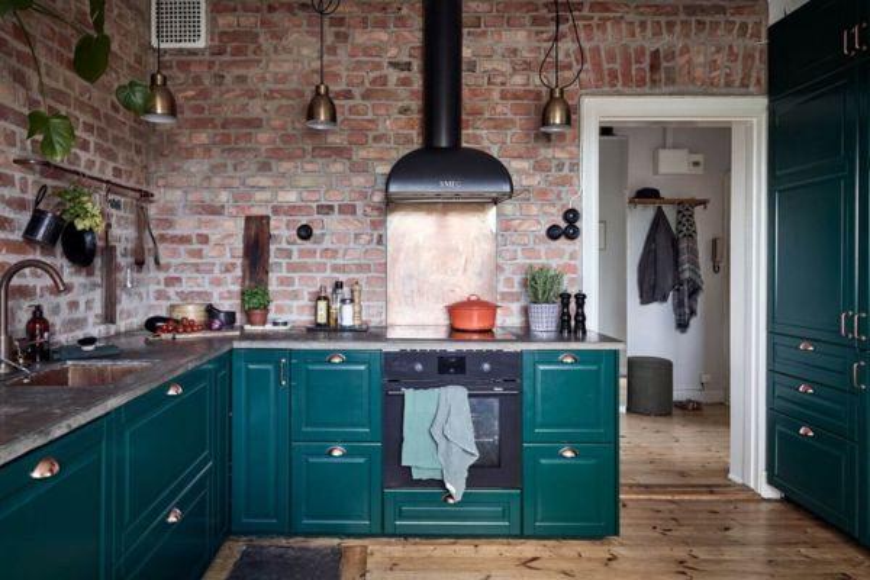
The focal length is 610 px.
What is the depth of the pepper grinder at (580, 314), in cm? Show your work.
Edge pixels: (579, 291), (579, 337)
Actual span ≈ 24.1 cm
Span in the image = 337 - 291 = 46 px
Distance from the camera = focal length * actual span / span in the image = 610 * 24.1 / 46 = 319.6 cm
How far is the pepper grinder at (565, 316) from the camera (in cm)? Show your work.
Edge pixels: (565, 291), (565, 336)
Actual span ≈ 23.4 cm
Span in the image = 336 - 291 = 45 px
Distance from the camera = focal length * actual span / span in the image = 610 * 23.4 / 45 = 317.2 cm
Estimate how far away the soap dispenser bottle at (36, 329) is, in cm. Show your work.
Edge pixels: (38, 304), (38, 362)
Actual span ≈ 21.2 cm
Span in the image = 362 - 304 = 58 px
Distance from the camera = focal length * actual span / span in the image = 610 * 21.2 / 58 = 223.0 cm
